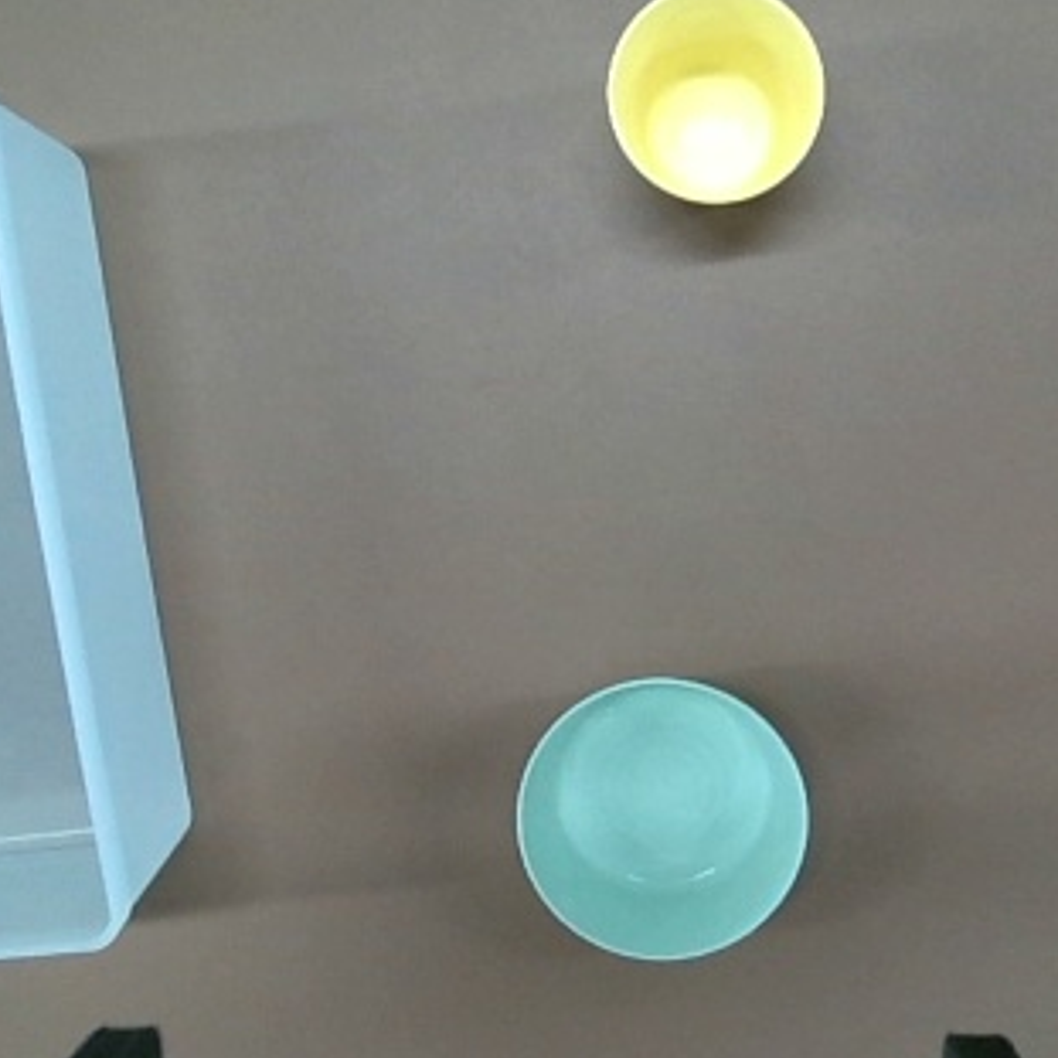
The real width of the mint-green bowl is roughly 121 mm.
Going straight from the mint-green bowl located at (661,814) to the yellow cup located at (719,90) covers 310 mm.
